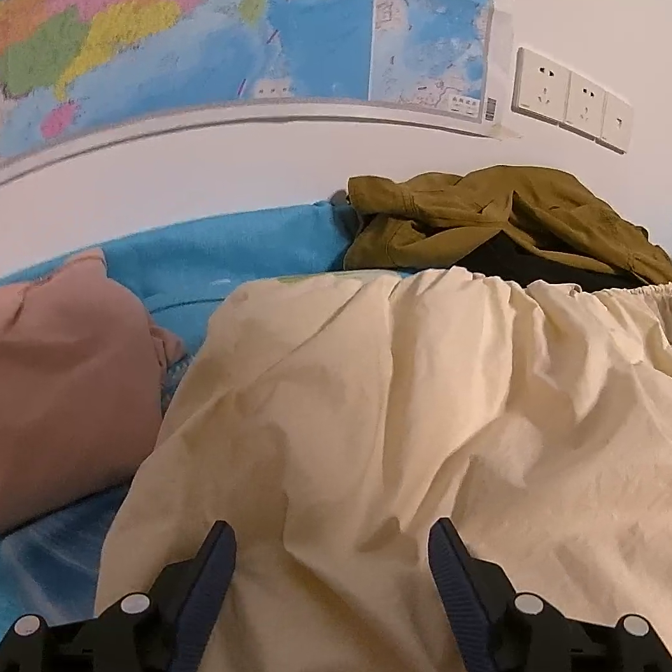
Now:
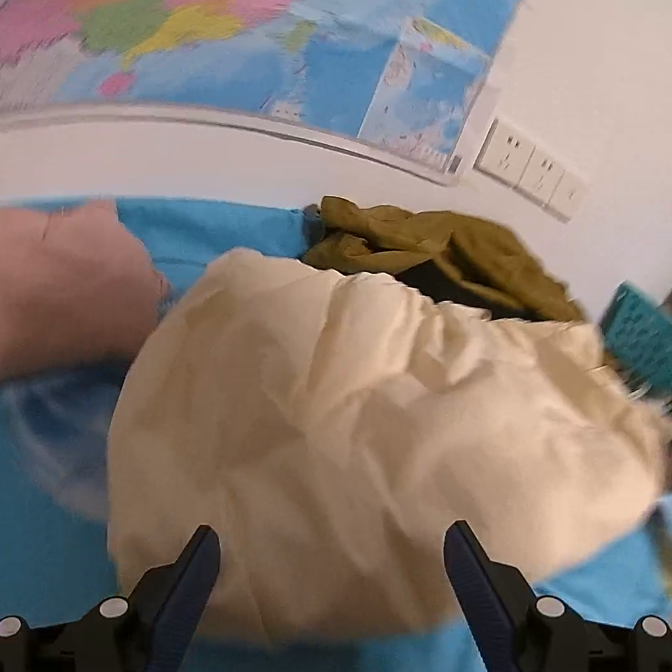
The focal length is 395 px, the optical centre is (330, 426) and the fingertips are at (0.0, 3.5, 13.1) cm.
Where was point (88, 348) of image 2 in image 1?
[79, 473]
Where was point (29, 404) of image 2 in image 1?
[29, 555]
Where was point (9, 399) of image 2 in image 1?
[7, 554]
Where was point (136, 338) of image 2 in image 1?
[136, 444]
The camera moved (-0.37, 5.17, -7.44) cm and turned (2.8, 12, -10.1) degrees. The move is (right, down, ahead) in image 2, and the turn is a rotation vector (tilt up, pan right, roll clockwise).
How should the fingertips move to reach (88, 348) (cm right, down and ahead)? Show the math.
In image 1: (79, 473)
Lens distortion: large, but it mostly cancels out here
Corrected for the turn = (79, 473) rotated by (-2.8, -12, 10.1) degrees = (-66, 442)
Shift in x = -66 - 88 = -154 px
Pixels from centre = -66 - 330 = -396 px
Depth = (focal length * move right - pixels from centre * move ahead) / shift = (395 * (-0.37) - (-396) * (-7.44)) / (-154) = (-146.15 - 2946.24) / (-154) = -3092.39 / (-154) = 20.1 cm
Right of the camera ≈ -14.5 cm
Down from the camera ≈ -4.7 cm
From the fingertips = (right, down, depth) - fingertips = (-14.5, -4.7, 20.1) - (0.0, 3.5, 13.1) = (-14.5, -8.2, 7.0) cm
Would closing now pinch that exact spot? no
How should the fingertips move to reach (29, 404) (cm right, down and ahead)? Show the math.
In image 1: (29, 555)
Lens distortion: too large to triangulate
Depth by eye ≈ 17.8 cm
Right of the camera ≈ -17.3 cm
Down from the camera ≈ -1.3 cm
From the fingertips = (right, down, depth) - fingertips = (-17.3, -1.3, 17.8) - (0.0, 3.5, 13.1) = (-17.3, -4.8, 4.7) cm
Would closing now pinch that exact spot? no
